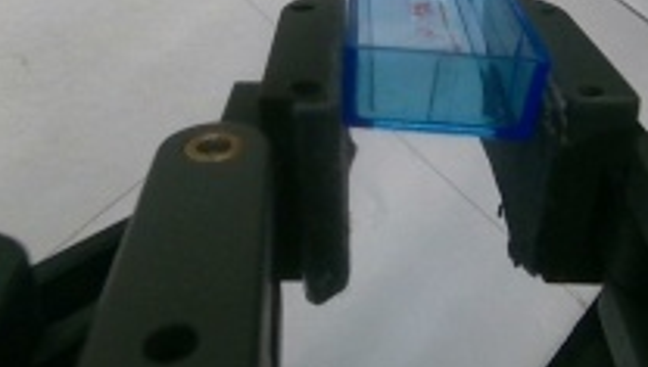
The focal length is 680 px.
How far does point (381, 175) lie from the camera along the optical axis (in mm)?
189

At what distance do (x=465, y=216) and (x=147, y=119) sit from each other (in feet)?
0.299

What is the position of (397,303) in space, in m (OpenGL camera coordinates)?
(0.019, -0.030, -0.176)

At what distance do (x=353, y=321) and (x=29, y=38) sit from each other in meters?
0.120

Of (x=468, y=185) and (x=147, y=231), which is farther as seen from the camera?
(x=468, y=185)

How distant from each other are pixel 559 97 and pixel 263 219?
0.041 m

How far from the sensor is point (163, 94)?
7.54 inches

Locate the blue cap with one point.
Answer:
(434, 45)

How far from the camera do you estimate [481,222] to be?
7.34 inches

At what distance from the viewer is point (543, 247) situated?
90 millimetres

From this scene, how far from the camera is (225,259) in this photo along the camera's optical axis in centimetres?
6.3

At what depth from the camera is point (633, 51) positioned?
214 mm

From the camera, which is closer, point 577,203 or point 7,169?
point 577,203

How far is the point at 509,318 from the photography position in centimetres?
17.7

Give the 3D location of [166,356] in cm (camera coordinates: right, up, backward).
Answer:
(-1.2, -1.4, -5.7)

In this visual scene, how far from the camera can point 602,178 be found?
85 millimetres

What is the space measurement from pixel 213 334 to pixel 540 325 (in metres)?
0.141

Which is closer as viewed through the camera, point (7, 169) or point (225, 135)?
point (225, 135)
